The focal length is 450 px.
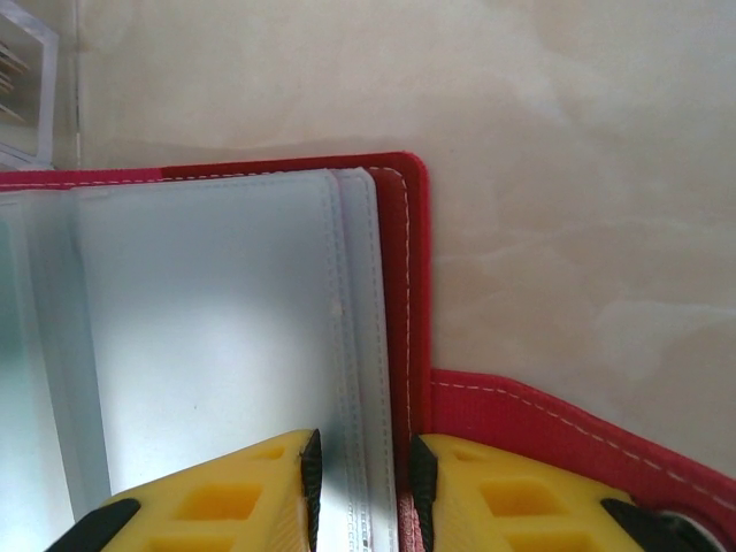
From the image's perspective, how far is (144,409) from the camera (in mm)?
100

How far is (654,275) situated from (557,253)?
0.050 ft

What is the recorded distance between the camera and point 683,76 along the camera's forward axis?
0.219 ft

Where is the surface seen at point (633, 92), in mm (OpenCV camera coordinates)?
(41, -29, 69)

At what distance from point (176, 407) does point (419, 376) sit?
0.176 ft

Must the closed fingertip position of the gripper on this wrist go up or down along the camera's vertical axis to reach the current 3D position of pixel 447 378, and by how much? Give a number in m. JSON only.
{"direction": "up", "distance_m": 0.017}

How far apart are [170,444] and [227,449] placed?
14 mm

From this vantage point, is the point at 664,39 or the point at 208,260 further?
the point at 208,260

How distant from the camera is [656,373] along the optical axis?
0.08 m

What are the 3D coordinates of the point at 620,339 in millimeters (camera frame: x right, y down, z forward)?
(43, 10, 76)

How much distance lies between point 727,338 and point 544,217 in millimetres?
34

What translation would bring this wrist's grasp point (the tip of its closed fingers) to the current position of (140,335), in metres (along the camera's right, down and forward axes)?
(-0.049, -0.024, 0.003)

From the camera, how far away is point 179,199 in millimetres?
88

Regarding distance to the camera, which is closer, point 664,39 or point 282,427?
point 664,39

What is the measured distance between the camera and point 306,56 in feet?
0.28

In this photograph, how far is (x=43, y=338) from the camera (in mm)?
96

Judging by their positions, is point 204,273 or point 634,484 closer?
point 634,484

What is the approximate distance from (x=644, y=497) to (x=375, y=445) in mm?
45

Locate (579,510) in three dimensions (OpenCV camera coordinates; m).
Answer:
(0.029, 0.031, 0.061)

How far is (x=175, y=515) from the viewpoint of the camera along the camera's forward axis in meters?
0.06

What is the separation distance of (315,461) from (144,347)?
44mm

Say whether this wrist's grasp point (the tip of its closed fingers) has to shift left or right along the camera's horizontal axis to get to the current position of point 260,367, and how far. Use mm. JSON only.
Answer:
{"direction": "left", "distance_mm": 22}

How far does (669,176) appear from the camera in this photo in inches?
2.74

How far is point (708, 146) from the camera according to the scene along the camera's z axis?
67 mm

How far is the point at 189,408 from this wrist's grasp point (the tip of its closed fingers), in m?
0.04
